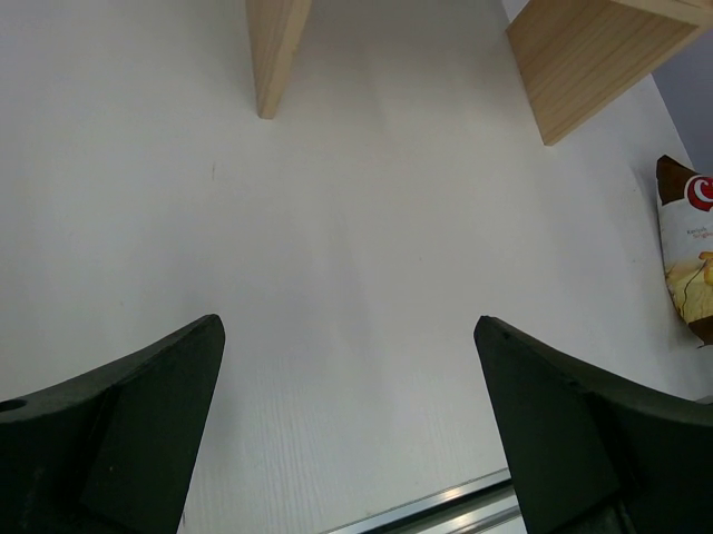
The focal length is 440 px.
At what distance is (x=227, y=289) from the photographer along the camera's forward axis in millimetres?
366

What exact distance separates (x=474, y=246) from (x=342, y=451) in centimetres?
25.8

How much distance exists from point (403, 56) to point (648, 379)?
49.6 centimetres

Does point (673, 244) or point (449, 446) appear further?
point (673, 244)

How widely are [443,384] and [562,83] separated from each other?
41.8 cm

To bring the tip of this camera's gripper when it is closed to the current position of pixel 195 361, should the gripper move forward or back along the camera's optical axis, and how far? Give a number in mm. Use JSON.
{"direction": "back", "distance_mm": 27}

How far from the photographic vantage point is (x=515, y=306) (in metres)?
0.476

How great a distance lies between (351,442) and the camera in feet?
1.191

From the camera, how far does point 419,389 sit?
40.2cm

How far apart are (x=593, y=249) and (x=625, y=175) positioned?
16.9 cm

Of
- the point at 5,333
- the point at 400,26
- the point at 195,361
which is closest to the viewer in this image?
the point at 195,361

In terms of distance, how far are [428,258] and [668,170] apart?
411mm

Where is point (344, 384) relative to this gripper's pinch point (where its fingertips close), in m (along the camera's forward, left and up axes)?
(0.228, 0.010, -0.079)

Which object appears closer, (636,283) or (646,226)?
(636,283)

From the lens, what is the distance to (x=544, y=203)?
0.548m

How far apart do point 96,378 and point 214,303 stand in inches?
10.88

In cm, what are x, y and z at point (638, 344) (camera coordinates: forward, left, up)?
(53.0, -34.6, -9.0)

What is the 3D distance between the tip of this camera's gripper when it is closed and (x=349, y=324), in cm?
24.9

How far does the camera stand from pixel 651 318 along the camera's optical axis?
0.554 metres

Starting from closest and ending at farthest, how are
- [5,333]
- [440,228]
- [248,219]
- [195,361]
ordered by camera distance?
[195,361]
[5,333]
[248,219]
[440,228]

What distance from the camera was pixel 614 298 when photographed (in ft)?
1.771

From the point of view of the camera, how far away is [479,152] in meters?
0.533

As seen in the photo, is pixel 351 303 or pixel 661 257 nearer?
pixel 351 303

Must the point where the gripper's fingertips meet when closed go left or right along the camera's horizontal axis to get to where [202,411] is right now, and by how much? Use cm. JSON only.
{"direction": "left", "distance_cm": 4.4}

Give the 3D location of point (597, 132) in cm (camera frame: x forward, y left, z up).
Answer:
(64.5, -35.9, 20.7)

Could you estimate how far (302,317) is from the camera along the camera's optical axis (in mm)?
382

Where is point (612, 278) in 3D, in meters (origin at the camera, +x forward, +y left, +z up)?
(0.551, -0.325, -0.010)
